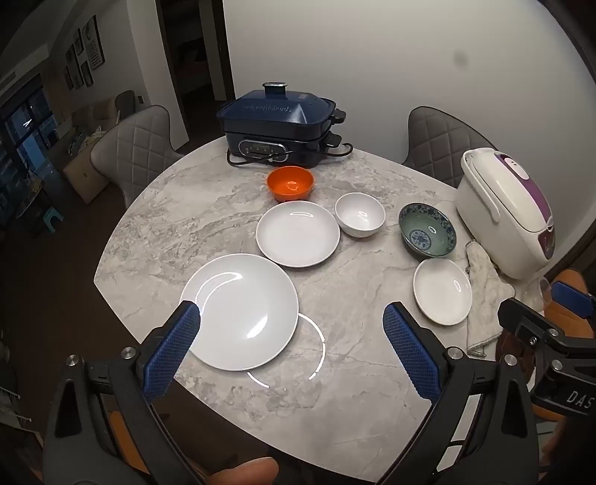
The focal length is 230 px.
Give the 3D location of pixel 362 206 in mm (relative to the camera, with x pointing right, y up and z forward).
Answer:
(163, 80, 505)

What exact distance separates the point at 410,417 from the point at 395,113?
1.076 metres

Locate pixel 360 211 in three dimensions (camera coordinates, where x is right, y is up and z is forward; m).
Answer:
(0.159, 0.070, 0.510)

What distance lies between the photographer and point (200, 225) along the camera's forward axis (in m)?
0.517

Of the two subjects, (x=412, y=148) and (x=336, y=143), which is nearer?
(x=336, y=143)

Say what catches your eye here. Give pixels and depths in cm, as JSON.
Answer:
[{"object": "blue patterned bowl", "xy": [427, 229], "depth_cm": 46.5}, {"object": "orange bowl", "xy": [290, 183], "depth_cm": 56.5}, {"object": "medium white plate", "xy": [298, 232], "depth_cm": 49.1}, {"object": "large white plate", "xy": [240, 312], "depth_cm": 39.0}, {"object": "marble worktop", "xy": [168, 224], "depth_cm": 52.5}]

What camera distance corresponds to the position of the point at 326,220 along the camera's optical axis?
50.4cm

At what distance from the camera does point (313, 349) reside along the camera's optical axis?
13.55 inches

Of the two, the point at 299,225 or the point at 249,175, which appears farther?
the point at 249,175

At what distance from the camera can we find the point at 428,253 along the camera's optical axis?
43.4 cm

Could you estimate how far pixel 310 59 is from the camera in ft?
2.697

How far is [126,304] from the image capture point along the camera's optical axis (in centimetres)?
39.2

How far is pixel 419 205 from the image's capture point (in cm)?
46.6

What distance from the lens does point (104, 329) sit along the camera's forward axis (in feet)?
3.742

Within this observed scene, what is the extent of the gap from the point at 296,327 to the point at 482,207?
1.550 ft

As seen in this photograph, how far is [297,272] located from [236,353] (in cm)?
18.8

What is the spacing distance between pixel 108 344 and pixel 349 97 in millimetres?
2064
